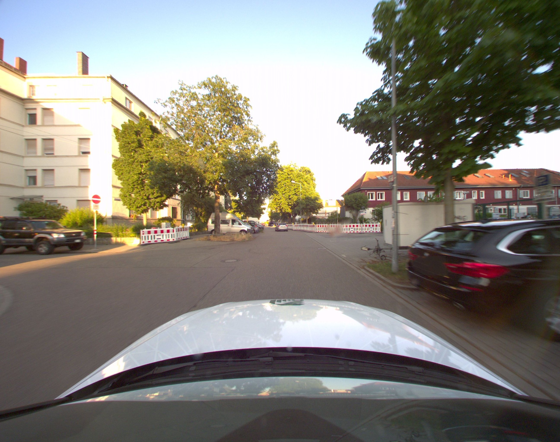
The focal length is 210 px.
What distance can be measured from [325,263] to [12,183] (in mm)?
30169

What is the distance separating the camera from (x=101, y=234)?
1490 cm

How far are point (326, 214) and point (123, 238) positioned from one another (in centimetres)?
4720

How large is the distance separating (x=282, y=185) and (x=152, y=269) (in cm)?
4566

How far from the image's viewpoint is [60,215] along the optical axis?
18271 millimetres

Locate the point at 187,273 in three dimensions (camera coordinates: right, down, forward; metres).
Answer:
(-2.90, 1.60, 6.31)

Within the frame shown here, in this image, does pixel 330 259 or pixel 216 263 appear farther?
pixel 330 259

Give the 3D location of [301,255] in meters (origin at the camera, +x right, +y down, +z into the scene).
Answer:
(0.77, 1.56, 9.18)

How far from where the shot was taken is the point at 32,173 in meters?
20.8

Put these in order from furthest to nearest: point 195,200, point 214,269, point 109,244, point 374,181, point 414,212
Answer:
point 374,181 > point 195,200 > point 109,244 > point 414,212 > point 214,269

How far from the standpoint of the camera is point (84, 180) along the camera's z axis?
20.8 metres

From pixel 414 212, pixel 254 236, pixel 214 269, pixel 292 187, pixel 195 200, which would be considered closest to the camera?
pixel 214 269

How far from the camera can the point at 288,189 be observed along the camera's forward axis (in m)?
51.5

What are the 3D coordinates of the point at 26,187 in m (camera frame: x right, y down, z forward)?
(-25.40, -3.12, 20.65)

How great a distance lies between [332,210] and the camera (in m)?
68.1

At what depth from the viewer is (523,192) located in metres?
30.0

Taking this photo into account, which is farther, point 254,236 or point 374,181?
point 374,181

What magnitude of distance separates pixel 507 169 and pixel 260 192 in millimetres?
41255

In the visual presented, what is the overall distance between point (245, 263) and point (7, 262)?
10375mm

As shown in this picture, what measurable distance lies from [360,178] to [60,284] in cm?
3612

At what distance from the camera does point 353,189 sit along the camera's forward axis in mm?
32817

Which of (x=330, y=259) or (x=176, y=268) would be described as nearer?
(x=176, y=268)

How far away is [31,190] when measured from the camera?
67.7ft
